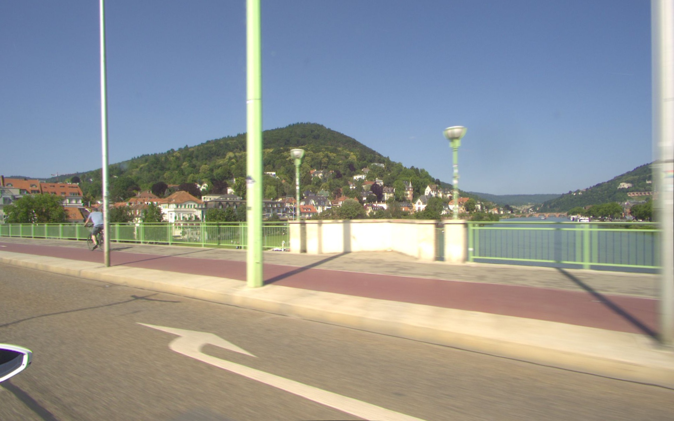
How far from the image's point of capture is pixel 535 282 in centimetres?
662

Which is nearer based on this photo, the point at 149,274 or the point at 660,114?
the point at 660,114

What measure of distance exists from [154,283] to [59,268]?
5.15m

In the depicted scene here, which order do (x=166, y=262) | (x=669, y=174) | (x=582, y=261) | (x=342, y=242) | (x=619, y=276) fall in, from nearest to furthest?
(x=669, y=174) < (x=619, y=276) < (x=582, y=261) < (x=166, y=262) < (x=342, y=242)

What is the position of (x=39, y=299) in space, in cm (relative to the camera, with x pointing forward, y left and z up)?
(669, 578, -153)

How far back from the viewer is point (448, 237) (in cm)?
917

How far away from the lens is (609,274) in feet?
24.0

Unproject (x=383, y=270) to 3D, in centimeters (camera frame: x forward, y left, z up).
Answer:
(825, -111, -123)

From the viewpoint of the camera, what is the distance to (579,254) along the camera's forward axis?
7.80 m

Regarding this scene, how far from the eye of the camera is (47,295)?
23.0ft

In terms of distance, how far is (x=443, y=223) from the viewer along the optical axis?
9.19m

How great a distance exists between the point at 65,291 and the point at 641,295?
11003 millimetres

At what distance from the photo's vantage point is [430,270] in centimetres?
804

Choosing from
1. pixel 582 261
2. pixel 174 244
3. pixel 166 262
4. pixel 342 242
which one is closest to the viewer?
pixel 582 261

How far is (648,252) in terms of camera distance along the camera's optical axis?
23.2 feet

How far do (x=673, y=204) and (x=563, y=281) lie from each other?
359cm

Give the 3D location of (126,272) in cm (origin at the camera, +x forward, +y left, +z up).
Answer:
(868, 530, -134)

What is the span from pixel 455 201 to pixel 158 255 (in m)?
9.85

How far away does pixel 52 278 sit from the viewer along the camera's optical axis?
9.10m

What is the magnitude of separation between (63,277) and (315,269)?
689cm

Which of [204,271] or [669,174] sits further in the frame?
[204,271]

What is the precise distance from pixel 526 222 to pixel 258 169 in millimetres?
6437

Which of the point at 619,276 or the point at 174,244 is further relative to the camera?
the point at 174,244
